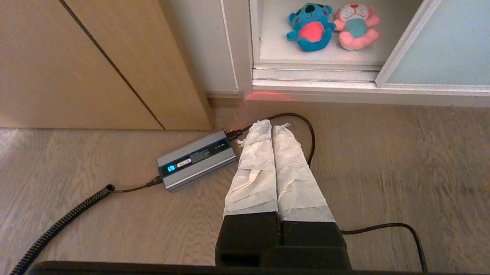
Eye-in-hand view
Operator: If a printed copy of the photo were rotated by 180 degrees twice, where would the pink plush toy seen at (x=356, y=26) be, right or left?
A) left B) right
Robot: B
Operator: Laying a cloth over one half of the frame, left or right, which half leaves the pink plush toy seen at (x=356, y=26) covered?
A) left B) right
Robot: B
